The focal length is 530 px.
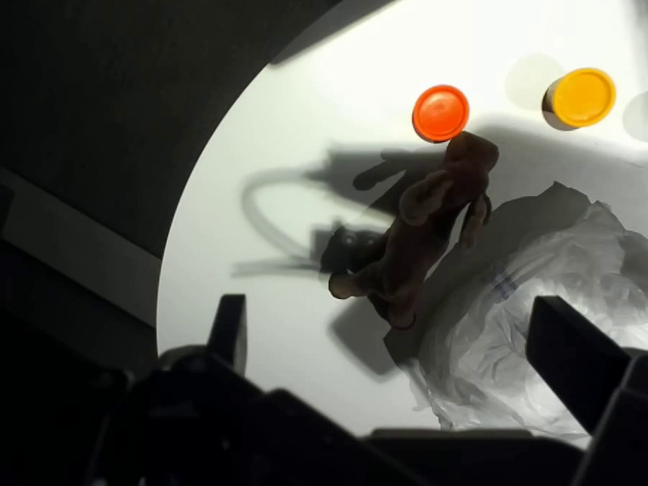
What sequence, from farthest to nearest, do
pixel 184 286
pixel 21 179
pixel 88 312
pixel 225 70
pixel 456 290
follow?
pixel 88 312 > pixel 21 179 > pixel 225 70 > pixel 184 286 > pixel 456 290

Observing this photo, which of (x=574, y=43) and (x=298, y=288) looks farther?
(x=298, y=288)

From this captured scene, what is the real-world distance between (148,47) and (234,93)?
25.3 centimetres

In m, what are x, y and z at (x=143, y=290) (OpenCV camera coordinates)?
(-0.543, 0.143, 1.559)

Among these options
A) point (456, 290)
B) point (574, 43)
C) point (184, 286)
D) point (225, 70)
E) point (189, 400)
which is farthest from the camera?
point (225, 70)

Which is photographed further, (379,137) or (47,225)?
(47,225)

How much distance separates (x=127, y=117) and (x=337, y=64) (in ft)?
3.323

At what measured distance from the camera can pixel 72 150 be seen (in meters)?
1.452

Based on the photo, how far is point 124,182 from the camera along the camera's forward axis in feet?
4.784

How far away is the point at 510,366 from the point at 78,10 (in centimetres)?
134.3

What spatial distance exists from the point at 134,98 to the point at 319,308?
39.49 inches

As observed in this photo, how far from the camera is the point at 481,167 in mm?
526

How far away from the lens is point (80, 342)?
1654 mm

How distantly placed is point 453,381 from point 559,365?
461 mm

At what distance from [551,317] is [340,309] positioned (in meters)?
0.498

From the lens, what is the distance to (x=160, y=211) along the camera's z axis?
1471 mm

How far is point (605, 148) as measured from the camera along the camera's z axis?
54.3 centimetres

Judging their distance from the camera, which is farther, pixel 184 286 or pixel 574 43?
pixel 184 286

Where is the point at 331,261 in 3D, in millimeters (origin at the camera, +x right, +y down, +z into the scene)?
(8, 22, 626)

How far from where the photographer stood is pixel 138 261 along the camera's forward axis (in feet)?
5.019

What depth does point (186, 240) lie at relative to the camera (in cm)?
64.9

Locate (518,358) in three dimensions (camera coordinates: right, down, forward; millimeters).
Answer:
(208, 125, 582)

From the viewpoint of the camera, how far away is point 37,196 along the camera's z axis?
4.970 feet
